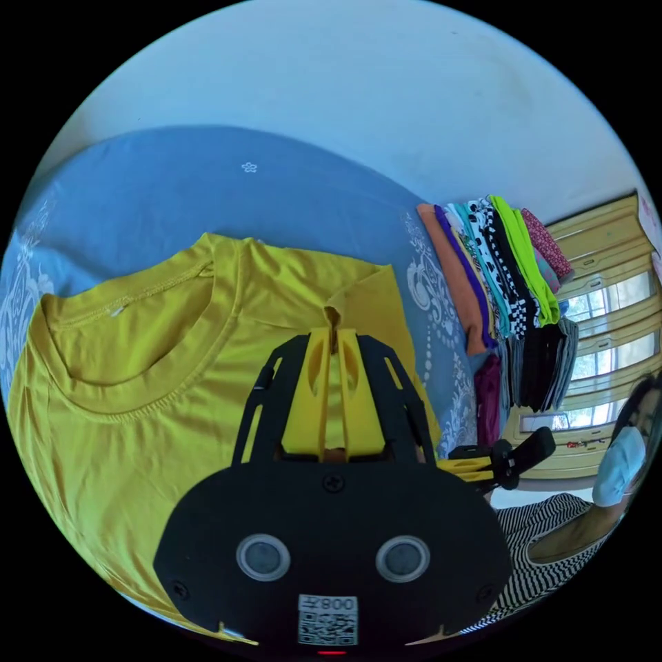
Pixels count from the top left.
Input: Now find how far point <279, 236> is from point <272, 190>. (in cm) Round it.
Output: 12 cm
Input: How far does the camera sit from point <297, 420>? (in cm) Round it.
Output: 7 cm
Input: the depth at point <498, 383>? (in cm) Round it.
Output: 78 cm
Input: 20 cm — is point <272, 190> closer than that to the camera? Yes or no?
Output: No
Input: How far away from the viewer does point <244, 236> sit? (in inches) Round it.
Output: 10 in
